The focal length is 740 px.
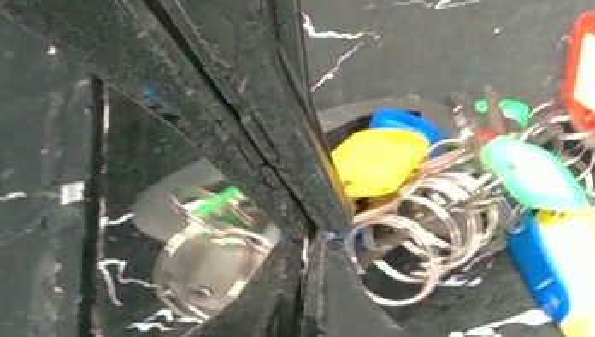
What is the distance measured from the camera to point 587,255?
0.711 feet

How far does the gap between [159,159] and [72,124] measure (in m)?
0.05

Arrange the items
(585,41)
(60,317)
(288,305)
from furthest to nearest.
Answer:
(60,317)
(585,41)
(288,305)

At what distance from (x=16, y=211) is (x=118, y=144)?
51mm

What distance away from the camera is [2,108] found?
336 mm

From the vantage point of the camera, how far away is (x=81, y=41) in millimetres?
115

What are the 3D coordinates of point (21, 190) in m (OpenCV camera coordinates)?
(-0.114, 0.009, 0.315)

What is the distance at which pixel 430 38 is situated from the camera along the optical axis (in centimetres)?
28.4

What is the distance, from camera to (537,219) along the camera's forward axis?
0.723ft

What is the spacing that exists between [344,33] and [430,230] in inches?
4.15

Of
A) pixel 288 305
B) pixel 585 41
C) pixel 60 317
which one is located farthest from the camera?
pixel 60 317

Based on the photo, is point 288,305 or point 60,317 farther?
point 60,317

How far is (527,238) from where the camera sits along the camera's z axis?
22.2 cm

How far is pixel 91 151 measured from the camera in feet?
1.03

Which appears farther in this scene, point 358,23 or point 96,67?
point 358,23

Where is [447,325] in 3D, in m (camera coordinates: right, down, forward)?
(0.049, 0.051, 0.238)

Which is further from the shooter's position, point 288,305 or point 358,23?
point 358,23

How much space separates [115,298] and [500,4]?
183mm

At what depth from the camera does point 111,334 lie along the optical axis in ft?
0.90

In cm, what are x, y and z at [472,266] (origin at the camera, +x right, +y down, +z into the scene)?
(5.8, 3.2, 24.3)

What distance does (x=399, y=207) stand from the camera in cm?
22.3

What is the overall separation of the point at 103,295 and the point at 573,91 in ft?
0.60

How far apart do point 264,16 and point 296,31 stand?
3.9 centimetres
